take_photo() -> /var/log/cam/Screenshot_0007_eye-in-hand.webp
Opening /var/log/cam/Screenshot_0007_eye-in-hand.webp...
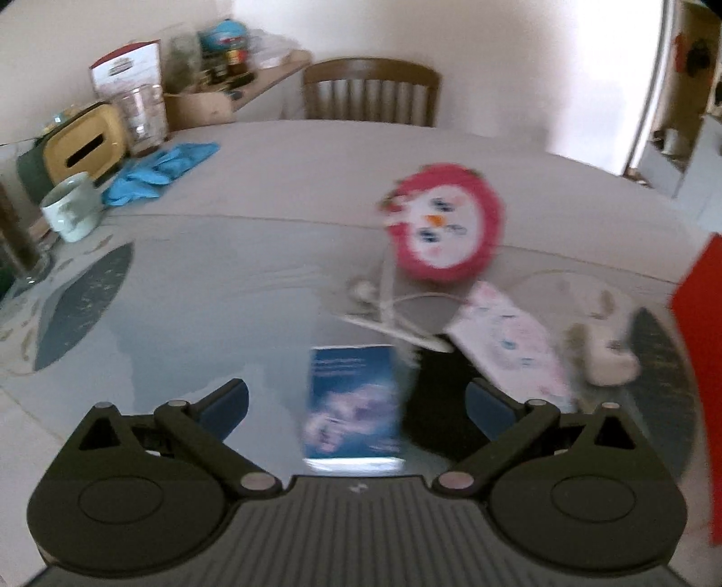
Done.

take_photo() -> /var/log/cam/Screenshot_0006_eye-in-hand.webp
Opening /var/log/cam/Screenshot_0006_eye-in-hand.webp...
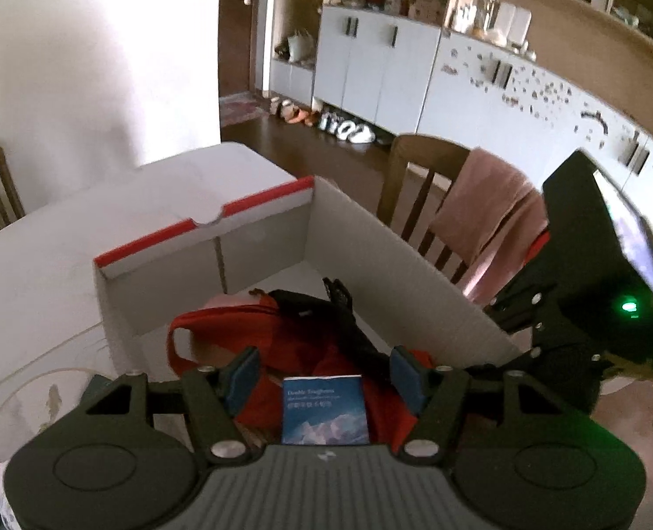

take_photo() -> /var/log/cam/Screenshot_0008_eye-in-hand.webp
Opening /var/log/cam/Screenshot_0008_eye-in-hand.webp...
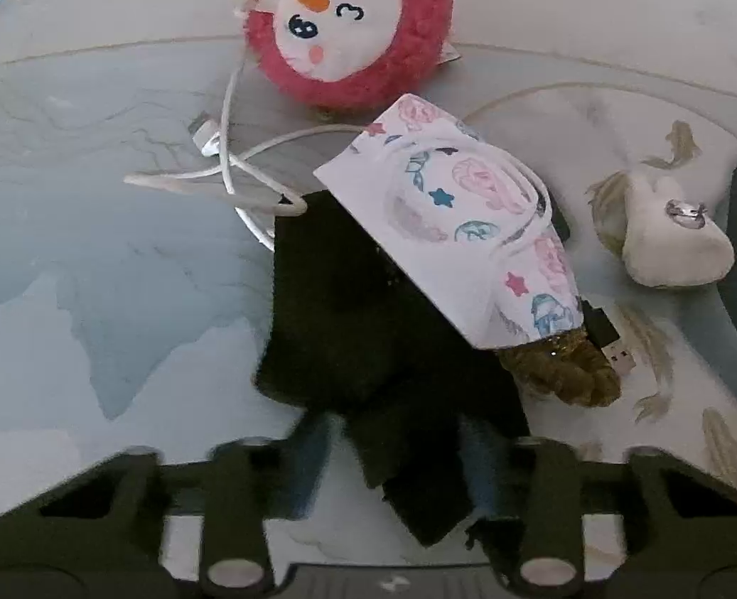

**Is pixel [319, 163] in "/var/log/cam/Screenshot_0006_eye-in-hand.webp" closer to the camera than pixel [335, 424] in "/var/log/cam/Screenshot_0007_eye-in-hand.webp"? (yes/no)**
No

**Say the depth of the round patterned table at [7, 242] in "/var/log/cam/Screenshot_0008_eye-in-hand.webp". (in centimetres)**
21.9 cm

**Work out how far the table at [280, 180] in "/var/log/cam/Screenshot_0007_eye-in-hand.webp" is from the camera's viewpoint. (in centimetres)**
40.6 cm

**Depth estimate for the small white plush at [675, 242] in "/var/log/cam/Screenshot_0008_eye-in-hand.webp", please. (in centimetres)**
18.2 cm

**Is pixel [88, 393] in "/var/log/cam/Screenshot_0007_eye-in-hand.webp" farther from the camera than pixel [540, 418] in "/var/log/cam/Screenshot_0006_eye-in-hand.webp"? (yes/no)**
Yes

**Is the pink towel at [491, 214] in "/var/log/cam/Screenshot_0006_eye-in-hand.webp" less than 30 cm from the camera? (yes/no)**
No

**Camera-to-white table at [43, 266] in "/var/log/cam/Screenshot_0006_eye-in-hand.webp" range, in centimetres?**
31.0 cm

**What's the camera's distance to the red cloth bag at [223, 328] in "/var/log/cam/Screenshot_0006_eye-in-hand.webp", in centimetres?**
21.5 cm

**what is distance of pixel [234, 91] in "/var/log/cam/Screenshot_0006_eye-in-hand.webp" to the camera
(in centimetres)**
270.3 cm

